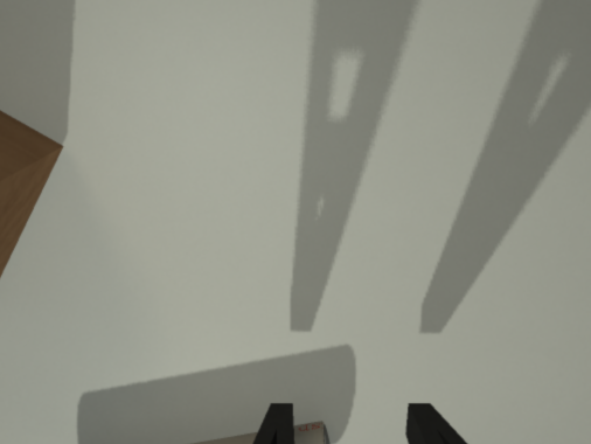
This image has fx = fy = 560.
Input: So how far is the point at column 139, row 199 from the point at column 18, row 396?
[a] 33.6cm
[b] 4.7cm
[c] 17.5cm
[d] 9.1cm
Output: b
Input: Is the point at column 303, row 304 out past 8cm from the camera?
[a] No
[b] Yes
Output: b
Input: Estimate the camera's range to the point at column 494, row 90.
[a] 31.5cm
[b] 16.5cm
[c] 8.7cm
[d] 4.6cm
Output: c
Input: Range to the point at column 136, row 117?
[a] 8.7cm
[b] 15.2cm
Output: a
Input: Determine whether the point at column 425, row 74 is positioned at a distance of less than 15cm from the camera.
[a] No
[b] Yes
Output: b
